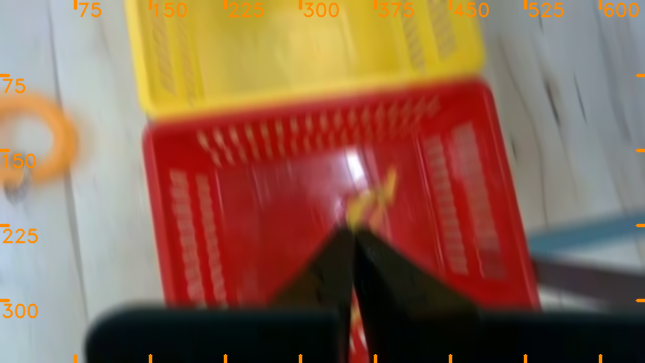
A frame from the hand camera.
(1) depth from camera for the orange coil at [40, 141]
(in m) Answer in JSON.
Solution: {"result_m": 0.178}
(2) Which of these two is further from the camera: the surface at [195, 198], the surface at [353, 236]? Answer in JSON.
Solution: {"result": "surface at [195, 198]"}
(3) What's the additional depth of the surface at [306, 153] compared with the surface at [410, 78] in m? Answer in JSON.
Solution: {"result_m": 0.045}
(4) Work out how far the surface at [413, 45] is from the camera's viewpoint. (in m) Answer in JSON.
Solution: {"result_m": 0.188}
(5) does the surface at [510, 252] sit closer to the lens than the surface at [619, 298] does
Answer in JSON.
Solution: {"result": false}
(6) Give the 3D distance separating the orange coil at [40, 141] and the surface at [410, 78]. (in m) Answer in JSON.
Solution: {"result_m": 0.198}
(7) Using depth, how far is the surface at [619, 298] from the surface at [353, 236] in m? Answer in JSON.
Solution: {"result_m": 0.098}
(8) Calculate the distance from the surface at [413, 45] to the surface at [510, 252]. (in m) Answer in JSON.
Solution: {"result_m": 0.122}
